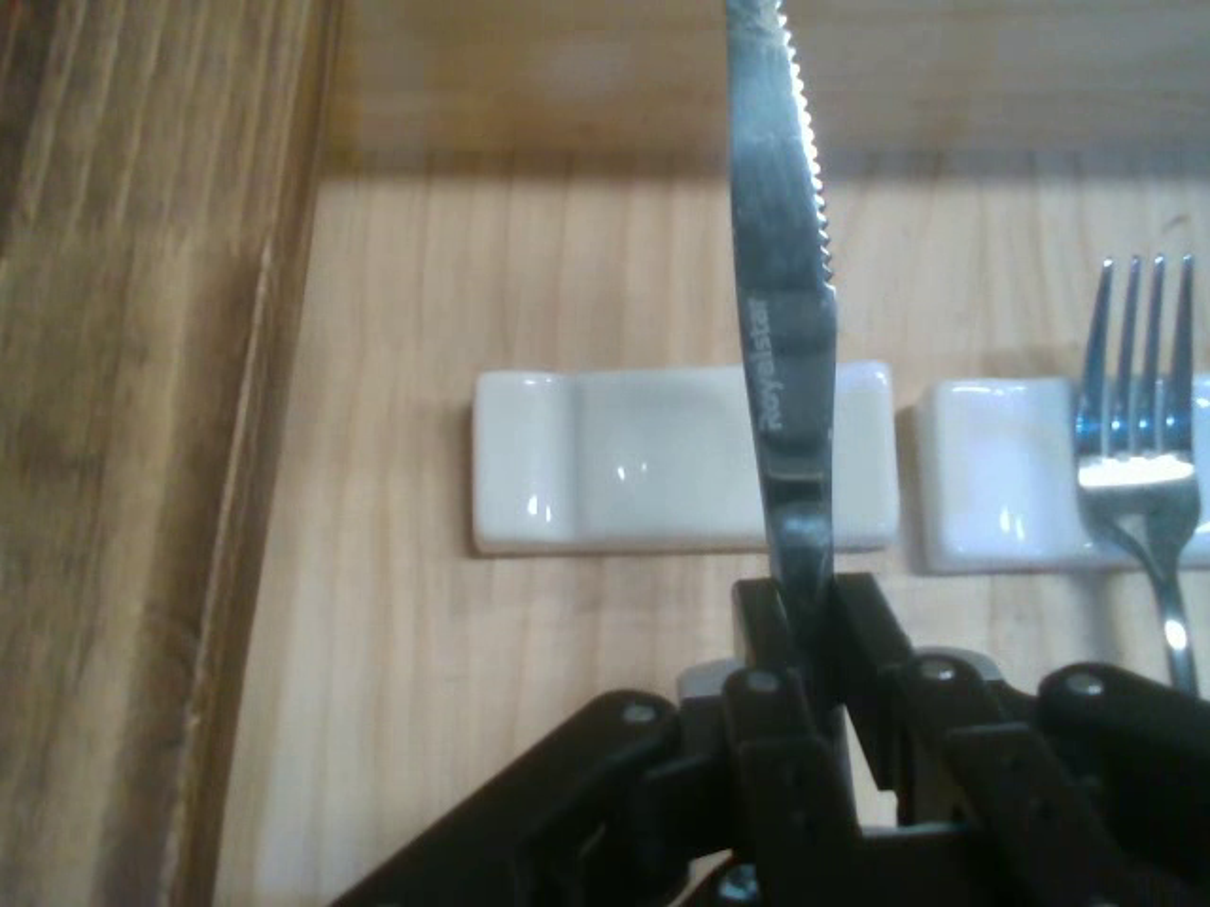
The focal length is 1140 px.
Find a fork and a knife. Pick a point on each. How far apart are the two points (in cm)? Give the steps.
Fork: at (1133, 418), depth ~ 26.3 cm
Knife: at (783, 339), depth ~ 17.0 cm
Difference across the image ~ 9.4 cm
Depth difference = 26.3 - 17.0 = 9.3 cm
Distance = sqrt(difference across the image**2 + depth difference**2) = sqrt(9.4**2 + 9.3**2) = 13.2 cm
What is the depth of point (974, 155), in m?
0.31
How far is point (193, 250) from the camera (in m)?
0.20
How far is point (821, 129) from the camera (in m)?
0.30
